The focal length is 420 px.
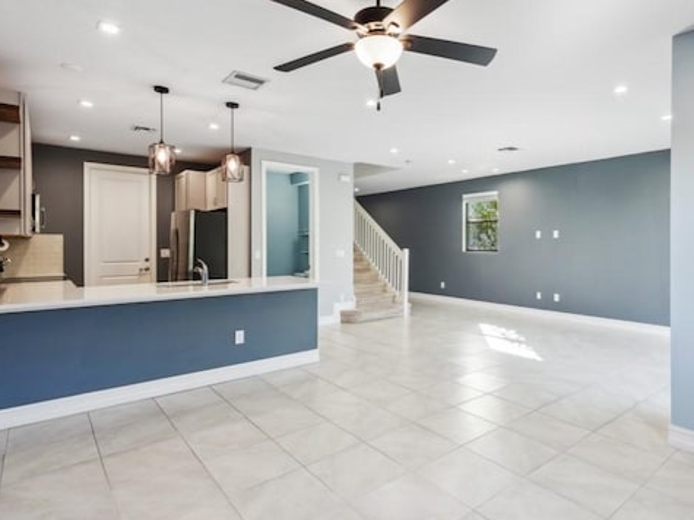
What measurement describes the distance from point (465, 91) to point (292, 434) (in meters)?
3.19

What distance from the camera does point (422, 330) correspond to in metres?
6.40

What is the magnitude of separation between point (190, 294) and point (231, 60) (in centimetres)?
196

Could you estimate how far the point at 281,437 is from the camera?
2.96 m

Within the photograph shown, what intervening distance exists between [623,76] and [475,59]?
191 cm

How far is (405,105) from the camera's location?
13.6ft

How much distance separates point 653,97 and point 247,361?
4.65 m

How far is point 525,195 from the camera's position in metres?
7.62

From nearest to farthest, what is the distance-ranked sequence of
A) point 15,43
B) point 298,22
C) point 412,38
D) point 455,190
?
point 412,38 → point 298,22 → point 15,43 → point 455,190

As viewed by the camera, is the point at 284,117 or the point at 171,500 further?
the point at 284,117

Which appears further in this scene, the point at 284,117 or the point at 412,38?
the point at 284,117

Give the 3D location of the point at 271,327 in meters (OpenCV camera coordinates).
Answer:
(-0.75, 0.69, 4.43)

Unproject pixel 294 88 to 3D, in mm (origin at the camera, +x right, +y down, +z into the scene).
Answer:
(-458, -1558, 3801)

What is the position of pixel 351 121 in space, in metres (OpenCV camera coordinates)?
(0.07, -1.60, 4.79)

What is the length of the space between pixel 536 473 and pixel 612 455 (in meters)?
0.61

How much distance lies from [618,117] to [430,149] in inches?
98.8

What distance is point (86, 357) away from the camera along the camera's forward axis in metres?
3.55

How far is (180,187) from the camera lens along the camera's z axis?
22.4ft

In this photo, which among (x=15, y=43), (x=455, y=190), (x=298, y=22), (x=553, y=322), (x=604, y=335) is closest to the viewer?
(x=298, y=22)

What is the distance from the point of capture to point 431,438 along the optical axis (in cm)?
285

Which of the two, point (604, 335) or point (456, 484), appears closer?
point (456, 484)

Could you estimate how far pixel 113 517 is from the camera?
2191 mm

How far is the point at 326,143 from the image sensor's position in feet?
19.3
